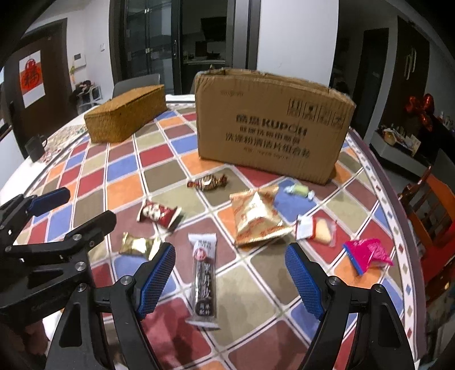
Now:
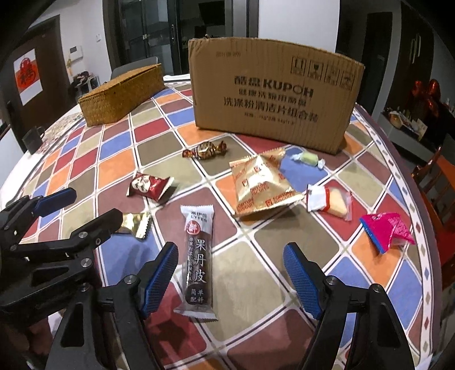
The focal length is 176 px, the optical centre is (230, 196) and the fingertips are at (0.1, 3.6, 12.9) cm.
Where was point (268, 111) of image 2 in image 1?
[265, 147]
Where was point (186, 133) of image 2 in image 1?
[189, 162]
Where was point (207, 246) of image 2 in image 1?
[211, 268]
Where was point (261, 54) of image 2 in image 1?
[262, 95]
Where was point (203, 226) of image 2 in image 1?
[208, 252]
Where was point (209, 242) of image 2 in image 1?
[213, 265]
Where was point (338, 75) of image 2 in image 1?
[330, 115]
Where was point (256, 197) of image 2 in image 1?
[252, 229]
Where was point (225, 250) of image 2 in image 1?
[227, 272]
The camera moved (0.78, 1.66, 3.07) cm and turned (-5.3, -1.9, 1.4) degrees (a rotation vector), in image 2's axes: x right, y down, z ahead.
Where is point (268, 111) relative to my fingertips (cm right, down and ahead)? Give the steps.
In image 1: (265, 147)
Lens distortion: too large to triangulate
Depth by eye ≈ 21.4 cm
Right of the camera ≈ 5.1 cm
Down from the camera ≈ -11.3 cm
From the fingertips = (right, down, depth) - fingertips = (5.1, -11.3, 21.4) - (0.1, 3.6, 12.9) = (5.0, -14.9, 8.5) cm
Between the fingers? no
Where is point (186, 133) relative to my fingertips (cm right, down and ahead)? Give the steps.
In image 1: (189, 162)
Lens distortion: too large to triangulate
Depth by eye ≈ 26.7 cm
Right of the camera ≈ -7.1 cm
Down from the camera ≈ -10.1 cm
From the fingertips = (right, down, depth) - fingertips = (-7.1, -10.1, 26.7) - (0.1, 3.6, 12.9) = (-7.2, -13.7, 13.8) cm
Between the fingers? no
